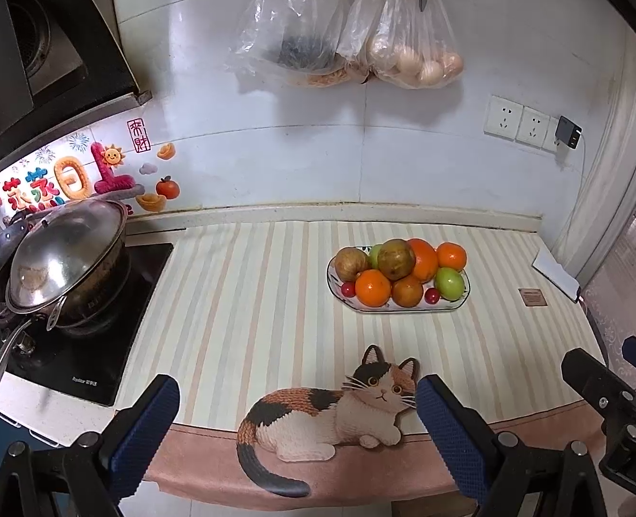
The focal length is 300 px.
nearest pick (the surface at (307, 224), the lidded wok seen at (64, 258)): The lidded wok seen at (64, 258)
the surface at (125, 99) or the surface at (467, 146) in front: The surface at (125, 99)
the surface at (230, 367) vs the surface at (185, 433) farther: The surface at (230, 367)
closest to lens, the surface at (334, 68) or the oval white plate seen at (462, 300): The surface at (334, 68)
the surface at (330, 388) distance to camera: 40.1 centimeters
